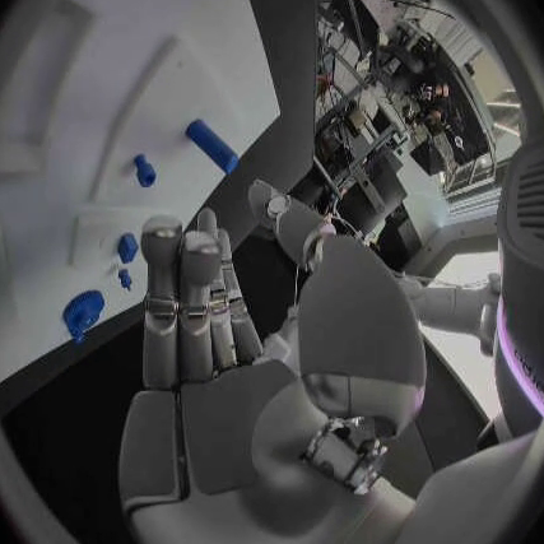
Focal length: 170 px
- distance camera to the point at (260,144): 22.8 cm
- the point at (145,168) depth estimate: 9.2 cm
- farthest of the point at (261,173) and the point at (166,196): the point at (261,173)
- the point at (233,158) distance from lens: 12.0 cm
